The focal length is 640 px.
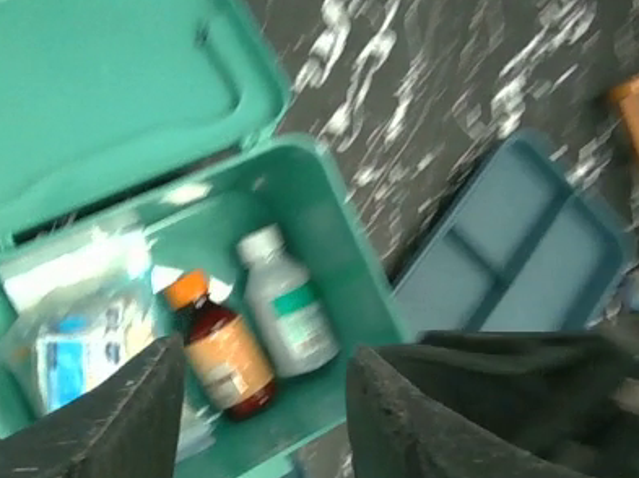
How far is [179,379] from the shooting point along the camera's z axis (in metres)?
0.144

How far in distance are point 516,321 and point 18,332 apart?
1.274ft

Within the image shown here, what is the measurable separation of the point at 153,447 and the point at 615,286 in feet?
1.732

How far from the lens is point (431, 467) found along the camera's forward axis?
7.7cm

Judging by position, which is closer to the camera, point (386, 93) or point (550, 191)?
point (386, 93)

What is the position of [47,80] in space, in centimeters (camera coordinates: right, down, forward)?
(-15.5, -9.0, 35.6)

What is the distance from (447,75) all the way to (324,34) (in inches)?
4.45

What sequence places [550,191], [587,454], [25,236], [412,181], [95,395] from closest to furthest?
[95,395] → [587,454] → [25,236] → [412,181] → [550,191]

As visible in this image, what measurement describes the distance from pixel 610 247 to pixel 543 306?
82mm

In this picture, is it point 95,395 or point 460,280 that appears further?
point 460,280

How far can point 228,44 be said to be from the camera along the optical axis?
0.383 m

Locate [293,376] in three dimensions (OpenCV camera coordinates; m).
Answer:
(-0.018, 0.094, 0.434)

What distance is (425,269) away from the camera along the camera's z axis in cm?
51.8

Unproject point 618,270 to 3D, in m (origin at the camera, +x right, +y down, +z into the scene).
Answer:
(0.254, 0.028, 0.561)

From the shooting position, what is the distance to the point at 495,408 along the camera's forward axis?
24.0 centimetres

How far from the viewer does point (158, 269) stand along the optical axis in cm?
43.6

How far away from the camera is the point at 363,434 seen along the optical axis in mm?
123

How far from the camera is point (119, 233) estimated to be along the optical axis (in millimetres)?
411

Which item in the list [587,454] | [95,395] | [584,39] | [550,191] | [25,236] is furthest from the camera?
[584,39]

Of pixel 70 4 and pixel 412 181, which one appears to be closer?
pixel 70 4

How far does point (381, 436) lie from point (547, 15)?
58.1 centimetres

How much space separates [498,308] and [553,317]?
0.187ft

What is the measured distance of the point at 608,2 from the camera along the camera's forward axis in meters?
0.629
